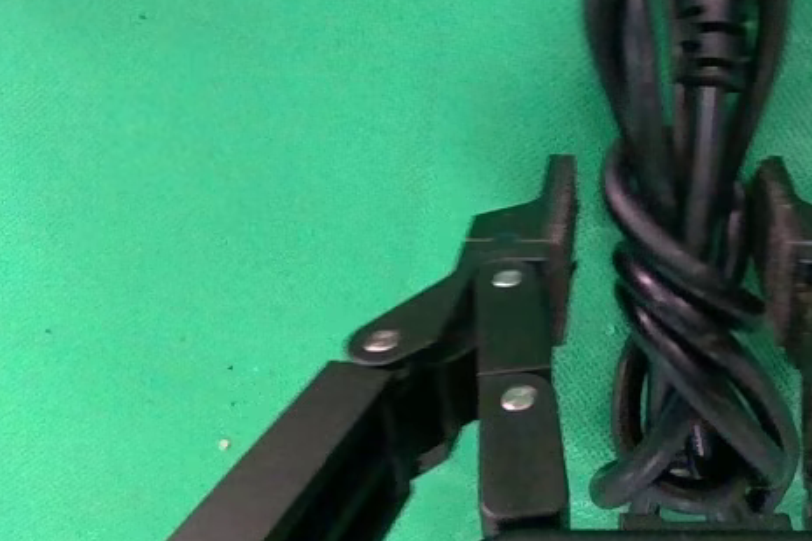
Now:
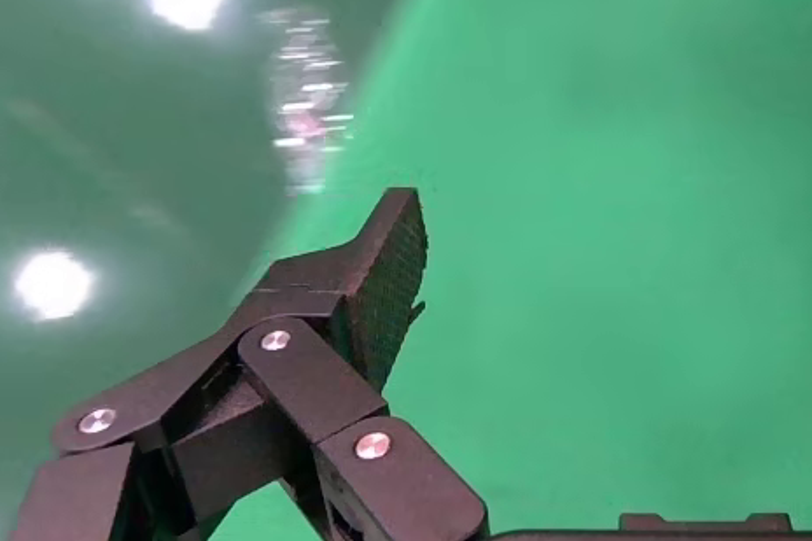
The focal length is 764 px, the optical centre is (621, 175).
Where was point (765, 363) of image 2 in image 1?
[79, 238]
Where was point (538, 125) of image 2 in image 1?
out of view
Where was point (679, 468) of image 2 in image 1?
[64, 375]
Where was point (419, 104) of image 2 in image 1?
out of view
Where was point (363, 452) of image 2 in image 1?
on the gripper
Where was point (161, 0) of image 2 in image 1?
out of view
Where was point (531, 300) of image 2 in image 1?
out of view
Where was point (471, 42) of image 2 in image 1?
out of view
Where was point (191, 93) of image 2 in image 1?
out of view
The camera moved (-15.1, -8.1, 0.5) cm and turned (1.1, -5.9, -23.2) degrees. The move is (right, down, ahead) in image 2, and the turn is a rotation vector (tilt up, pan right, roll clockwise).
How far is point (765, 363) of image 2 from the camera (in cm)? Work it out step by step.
In image 1: (79, 238)
Lens distortion: small
Without the rotation = (79, 238) rotated by (-1.1, 5.9, 23.2) degrees = (203, 58)
Parallax in x = 203 - 765 = -562 px
Pixels from centre = 203 - 621 = -418 px
Depth = (focal length * move right - pixels from centre * move ahead) / parallax = (764 * (-15.1) - (-418) * 0.5) / (-562) = (-11536.4 - (-209)) / (-562) = -11327.4 / (-562) = 20.2 cm
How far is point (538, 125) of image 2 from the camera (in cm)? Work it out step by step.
In image 1: out of view, so can't triangulate
Estimated depth: about 22.4 cm
